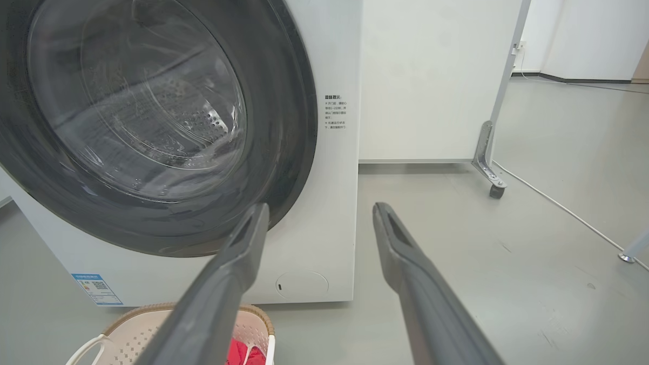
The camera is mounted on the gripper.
The surface at (301, 338) and the basket at (130, 335): which of them is farther from the lens?
That's the surface at (301, 338).
How far away from the viewer does the surface at (100, 159) sit? (in inches) A rough figure will do.
About 17 inches from the camera.
How much depth separates the surface at (586, 241) from the surface at (581, 77)? (in inches) A rough figure will do.
The gap is 75 inches.
Let me know the depth of the surface at (281, 218). (in inches) A rough figure will do.
It's 17 inches away.
the camera and the surface at (189, 167) less than 30 inches apart?
yes
